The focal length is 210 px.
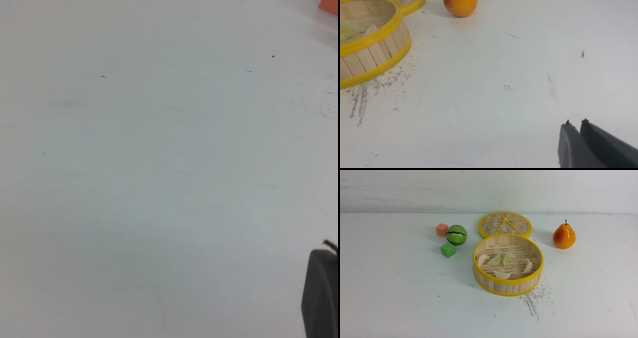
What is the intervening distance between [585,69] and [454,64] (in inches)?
8.56

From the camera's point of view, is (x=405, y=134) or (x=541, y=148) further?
(x=405, y=134)

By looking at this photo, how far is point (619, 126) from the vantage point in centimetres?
25.7

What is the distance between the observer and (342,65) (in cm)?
31.5

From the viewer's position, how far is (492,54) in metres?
0.39

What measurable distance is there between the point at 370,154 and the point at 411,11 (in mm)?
397

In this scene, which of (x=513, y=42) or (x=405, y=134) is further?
(x=513, y=42)

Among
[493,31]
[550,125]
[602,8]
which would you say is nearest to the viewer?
[550,125]

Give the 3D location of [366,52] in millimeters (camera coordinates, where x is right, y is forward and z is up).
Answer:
(-196, 328, 55)

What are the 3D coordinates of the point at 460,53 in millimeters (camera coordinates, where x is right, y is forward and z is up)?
(-61, 394, 65)

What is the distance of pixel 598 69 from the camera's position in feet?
1.10

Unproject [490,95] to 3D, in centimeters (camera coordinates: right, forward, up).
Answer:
(-0.4, 30.8, -1.2)

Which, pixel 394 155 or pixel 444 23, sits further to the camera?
pixel 444 23

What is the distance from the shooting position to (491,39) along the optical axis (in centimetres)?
42.3

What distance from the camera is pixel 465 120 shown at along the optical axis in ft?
0.91

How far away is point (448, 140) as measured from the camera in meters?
0.26

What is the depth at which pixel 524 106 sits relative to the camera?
0.29 m

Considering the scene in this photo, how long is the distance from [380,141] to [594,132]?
9.94 inches

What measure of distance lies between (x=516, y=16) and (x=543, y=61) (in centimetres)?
18.3

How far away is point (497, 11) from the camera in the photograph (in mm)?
515

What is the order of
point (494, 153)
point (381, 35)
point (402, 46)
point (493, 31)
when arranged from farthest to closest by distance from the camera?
1. point (493, 31)
2. point (402, 46)
3. point (381, 35)
4. point (494, 153)

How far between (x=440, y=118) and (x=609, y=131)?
21.0 centimetres

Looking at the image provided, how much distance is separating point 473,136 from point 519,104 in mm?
80
